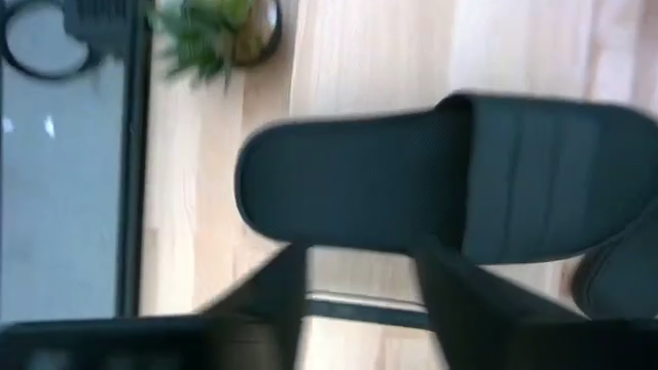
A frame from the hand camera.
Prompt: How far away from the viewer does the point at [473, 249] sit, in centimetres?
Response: 20 centimetres

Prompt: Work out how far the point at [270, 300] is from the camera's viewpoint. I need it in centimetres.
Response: 6 centimetres

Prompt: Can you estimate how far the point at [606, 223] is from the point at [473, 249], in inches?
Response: 3 inches

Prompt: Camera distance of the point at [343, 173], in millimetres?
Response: 237 millimetres

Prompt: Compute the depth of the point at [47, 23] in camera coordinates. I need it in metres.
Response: 0.39 metres

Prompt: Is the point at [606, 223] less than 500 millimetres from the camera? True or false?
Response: true

